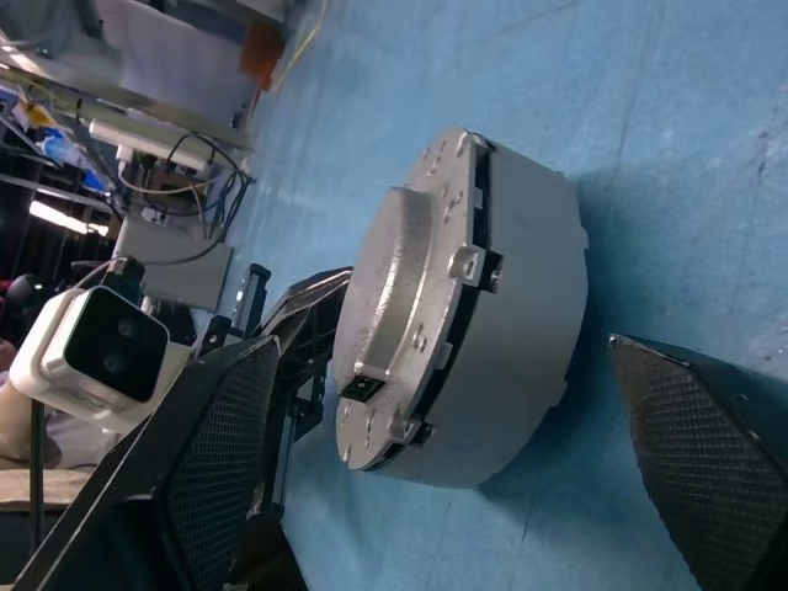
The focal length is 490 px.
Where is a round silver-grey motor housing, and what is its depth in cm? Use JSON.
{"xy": [463, 307], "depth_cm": 9.7}
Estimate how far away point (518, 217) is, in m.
0.105
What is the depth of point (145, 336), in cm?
19.9
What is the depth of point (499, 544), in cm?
12.8
